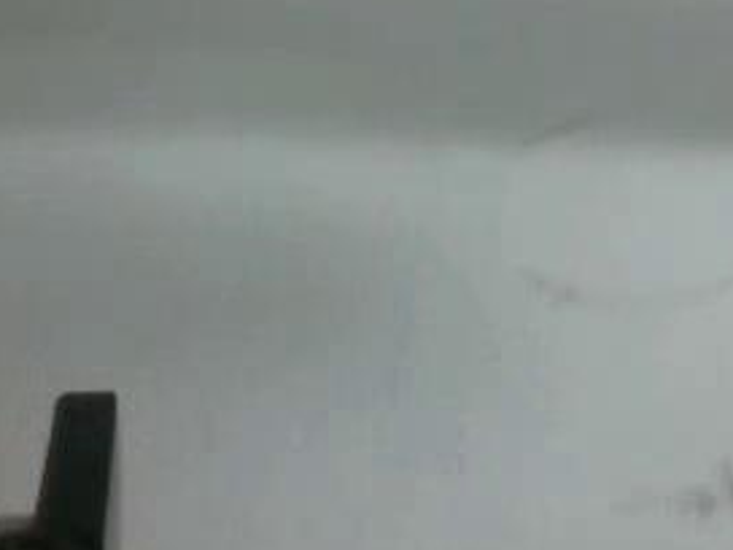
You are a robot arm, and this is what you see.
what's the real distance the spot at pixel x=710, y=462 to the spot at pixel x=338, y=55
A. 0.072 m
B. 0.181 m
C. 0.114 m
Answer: C. 0.114 m
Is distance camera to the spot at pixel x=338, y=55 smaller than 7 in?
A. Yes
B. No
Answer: B. No
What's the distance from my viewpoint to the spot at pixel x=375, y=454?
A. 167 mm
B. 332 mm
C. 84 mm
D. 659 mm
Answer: B. 332 mm
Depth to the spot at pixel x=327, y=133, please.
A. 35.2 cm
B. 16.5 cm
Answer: A. 35.2 cm
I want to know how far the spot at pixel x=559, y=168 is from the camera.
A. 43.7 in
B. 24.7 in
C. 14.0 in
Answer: C. 14.0 in
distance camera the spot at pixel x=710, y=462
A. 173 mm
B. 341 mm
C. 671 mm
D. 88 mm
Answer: B. 341 mm
